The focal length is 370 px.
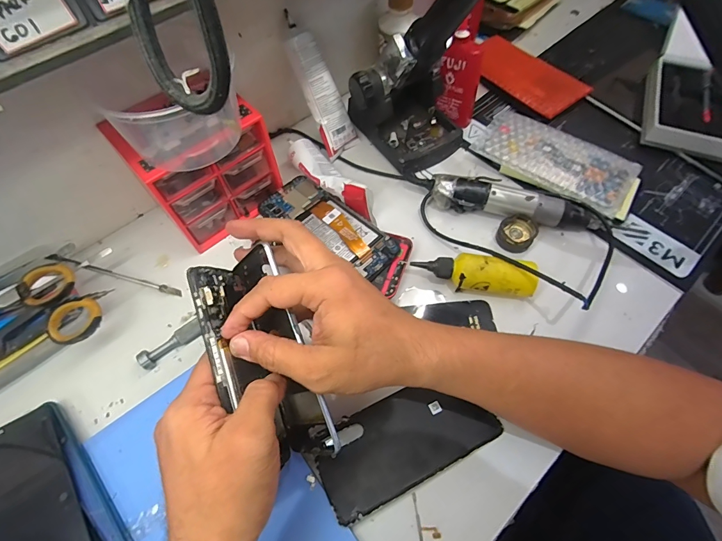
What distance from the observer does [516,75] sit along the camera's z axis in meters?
0.53

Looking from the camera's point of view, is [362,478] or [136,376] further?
[136,376]

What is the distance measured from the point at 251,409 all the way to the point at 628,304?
375 millimetres

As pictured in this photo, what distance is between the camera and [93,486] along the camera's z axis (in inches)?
11.83

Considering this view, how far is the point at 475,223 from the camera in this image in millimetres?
429

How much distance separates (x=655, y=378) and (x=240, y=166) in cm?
39.9

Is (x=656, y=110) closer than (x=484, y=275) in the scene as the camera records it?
No

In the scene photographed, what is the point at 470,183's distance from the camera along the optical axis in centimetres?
42.0

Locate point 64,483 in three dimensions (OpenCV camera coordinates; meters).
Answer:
(-0.237, 0.170, 0.296)

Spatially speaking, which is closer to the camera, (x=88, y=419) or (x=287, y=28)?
(x=88, y=419)

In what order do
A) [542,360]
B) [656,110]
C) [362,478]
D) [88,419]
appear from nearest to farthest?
[542,360]
[362,478]
[88,419]
[656,110]

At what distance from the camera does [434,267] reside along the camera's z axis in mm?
375

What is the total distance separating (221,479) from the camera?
197mm

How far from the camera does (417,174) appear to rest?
1.491 ft

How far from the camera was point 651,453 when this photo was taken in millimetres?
268

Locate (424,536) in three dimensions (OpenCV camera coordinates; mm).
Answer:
(49, 209, 291)

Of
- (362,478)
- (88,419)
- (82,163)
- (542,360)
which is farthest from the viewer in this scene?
(82,163)

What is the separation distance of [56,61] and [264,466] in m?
0.26

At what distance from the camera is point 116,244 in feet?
1.41

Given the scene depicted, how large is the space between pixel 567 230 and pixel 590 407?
0.22 metres

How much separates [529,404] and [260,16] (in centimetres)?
45.1

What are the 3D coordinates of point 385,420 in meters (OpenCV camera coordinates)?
(0.021, 0.132, 0.328)

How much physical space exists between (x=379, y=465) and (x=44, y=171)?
0.44 meters
